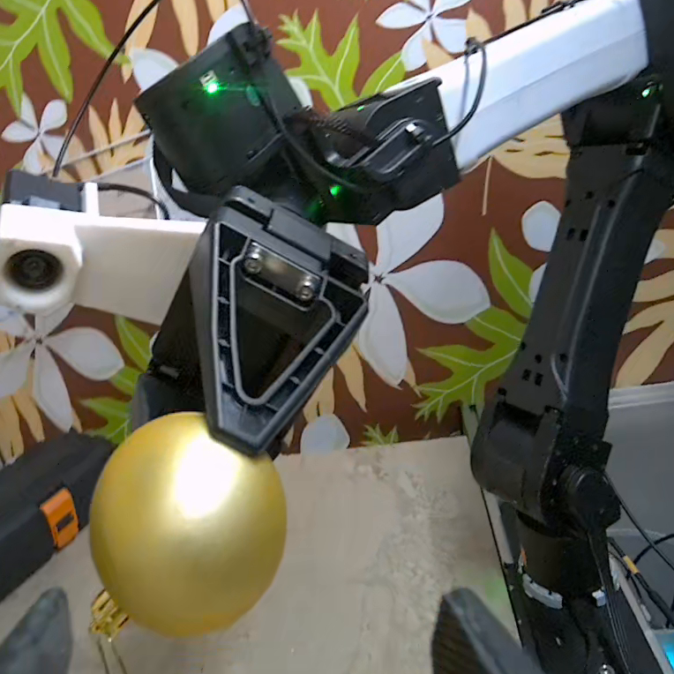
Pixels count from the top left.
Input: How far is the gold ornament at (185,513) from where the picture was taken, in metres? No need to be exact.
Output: 0.16 m
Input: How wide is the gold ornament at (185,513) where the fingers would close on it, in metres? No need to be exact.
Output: 0.06 m
